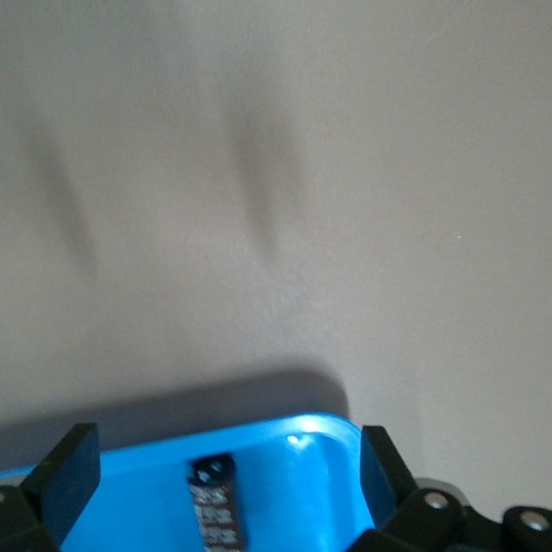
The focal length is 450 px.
In the end effector frame, the vertical misalignment between the approach axis and the blue tray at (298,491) is eighty-nine millimetres down.
The alignment correction needed for the electrolytic capacitor in the gripper's own frame is sixteen millimetres left and sixty millimetres down.
The approach-axis offset between the TCP and the blue tray is one hundred twenty-three millimetres.
From the viewpoint of this photo, the electrolytic capacitor is two hundred fifty-two millimetres away.
With the gripper as reference, the blue tray sits to the right.
